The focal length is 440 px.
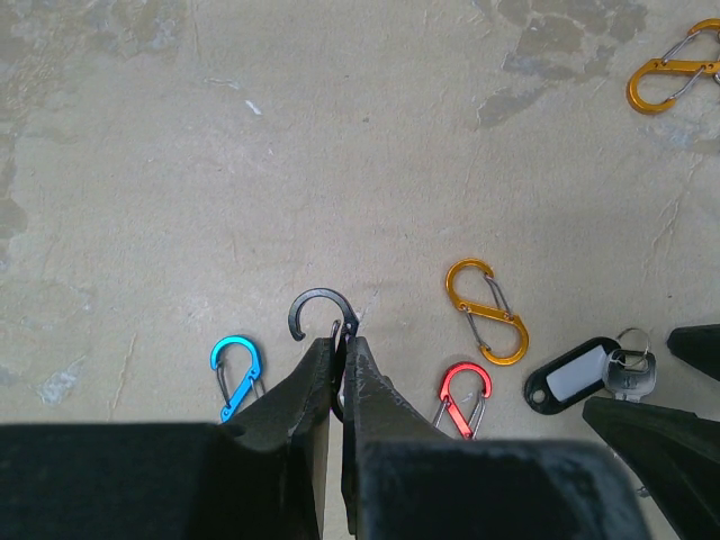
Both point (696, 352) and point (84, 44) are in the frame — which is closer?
point (696, 352)

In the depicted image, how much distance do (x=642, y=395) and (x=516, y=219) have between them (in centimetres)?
9.8

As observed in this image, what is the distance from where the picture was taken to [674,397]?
196mm

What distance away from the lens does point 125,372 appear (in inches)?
8.03

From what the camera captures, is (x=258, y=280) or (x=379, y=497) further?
(x=258, y=280)

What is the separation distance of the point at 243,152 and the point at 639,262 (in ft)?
0.62

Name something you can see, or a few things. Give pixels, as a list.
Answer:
- black clip (321, 293)

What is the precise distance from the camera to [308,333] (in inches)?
7.95

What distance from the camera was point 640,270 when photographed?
0.20 m

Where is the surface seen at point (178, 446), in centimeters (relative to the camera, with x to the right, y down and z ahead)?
(-1.4, 1.3, 3.2)

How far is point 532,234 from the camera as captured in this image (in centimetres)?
20.0

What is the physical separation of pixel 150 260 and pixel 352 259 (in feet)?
0.31

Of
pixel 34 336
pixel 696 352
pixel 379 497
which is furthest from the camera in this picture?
pixel 34 336

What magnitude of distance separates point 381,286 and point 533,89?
0.12 metres

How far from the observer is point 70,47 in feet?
0.69

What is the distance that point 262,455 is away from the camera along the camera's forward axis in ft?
0.13

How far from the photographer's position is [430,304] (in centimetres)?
20.0

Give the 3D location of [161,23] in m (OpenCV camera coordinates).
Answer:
(-0.098, -0.120, 0.208)
